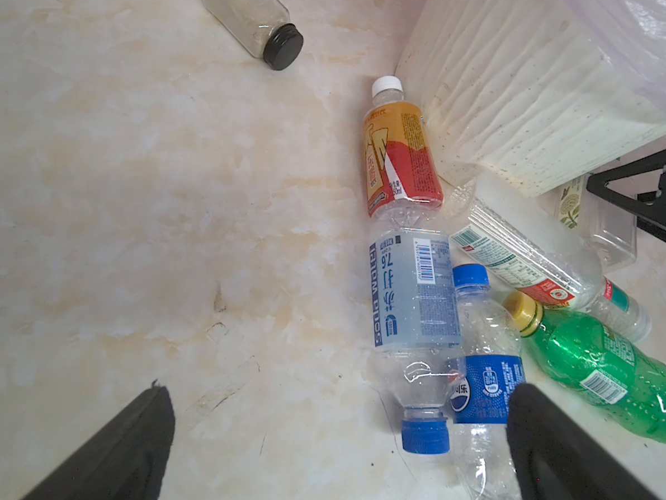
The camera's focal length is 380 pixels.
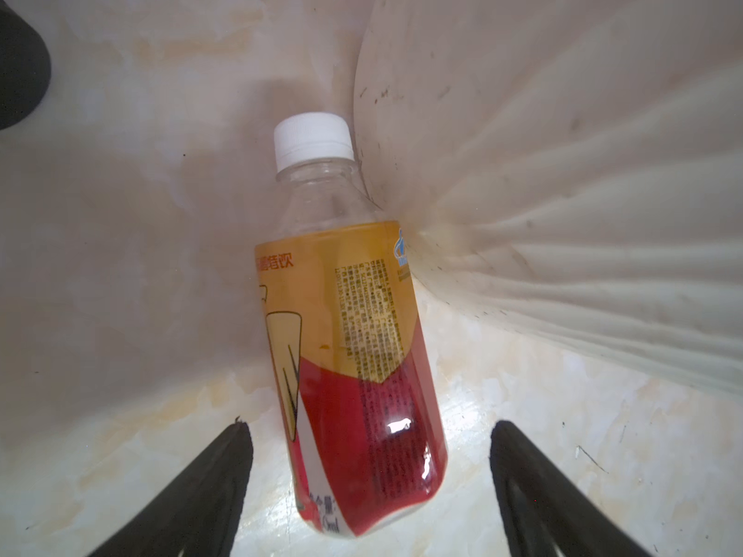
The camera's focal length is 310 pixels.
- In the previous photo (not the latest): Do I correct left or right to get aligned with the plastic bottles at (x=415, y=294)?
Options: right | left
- right
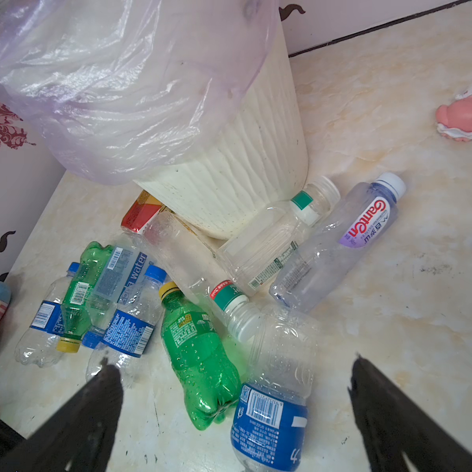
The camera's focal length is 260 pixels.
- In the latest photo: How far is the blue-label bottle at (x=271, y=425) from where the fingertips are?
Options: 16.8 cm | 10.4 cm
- 16.8 cm
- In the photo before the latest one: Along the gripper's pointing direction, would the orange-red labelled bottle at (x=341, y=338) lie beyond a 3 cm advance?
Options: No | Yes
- No
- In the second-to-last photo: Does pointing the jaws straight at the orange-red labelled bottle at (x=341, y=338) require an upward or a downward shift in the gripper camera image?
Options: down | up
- up
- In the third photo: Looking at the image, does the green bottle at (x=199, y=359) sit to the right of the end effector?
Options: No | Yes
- No
